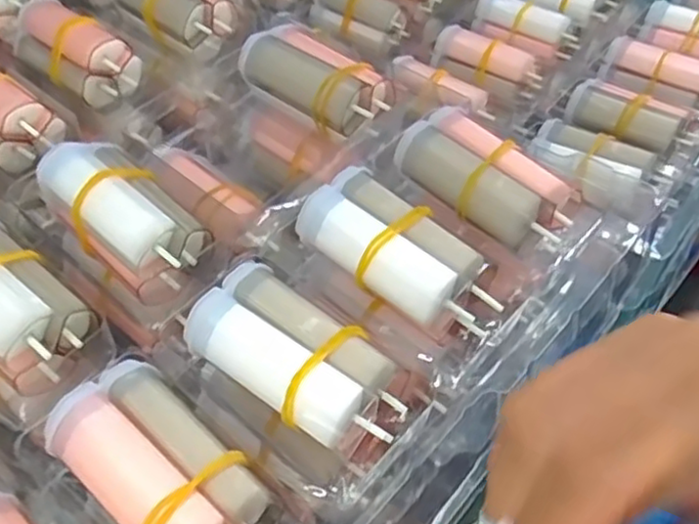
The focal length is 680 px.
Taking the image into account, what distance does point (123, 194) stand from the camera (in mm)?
246

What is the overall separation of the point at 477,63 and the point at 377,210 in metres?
0.214

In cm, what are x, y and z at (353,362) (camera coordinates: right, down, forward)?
(0.1, 3.0, 20.2)

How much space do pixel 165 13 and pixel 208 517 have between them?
25.0 cm

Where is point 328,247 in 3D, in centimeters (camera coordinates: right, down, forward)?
(-0.7, -0.5, 23.6)

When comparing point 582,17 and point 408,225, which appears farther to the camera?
point 582,17

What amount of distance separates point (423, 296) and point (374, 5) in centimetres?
28.3

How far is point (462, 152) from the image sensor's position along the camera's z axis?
0.254m

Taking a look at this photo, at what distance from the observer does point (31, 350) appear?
0.719ft

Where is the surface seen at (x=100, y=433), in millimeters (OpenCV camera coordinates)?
(-70, 48, 189)

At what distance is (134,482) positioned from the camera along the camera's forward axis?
0.602 feet

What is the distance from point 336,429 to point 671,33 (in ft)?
1.215

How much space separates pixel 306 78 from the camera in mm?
289

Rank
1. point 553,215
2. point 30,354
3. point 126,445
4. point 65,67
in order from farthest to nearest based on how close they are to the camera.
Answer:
point 65,67 > point 553,215 > point 30,354 > point 126,445

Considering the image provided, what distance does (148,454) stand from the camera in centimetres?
18.8

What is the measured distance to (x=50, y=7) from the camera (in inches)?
13.10

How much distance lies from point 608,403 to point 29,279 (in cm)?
18.8

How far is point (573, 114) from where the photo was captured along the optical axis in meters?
0.391

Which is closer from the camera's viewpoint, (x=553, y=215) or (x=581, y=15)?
(x=553, y=215)

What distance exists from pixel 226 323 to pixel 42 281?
0.074m

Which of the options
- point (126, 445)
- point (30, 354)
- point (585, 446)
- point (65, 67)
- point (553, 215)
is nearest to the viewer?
point (585, 446)

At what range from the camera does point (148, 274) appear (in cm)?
23.9
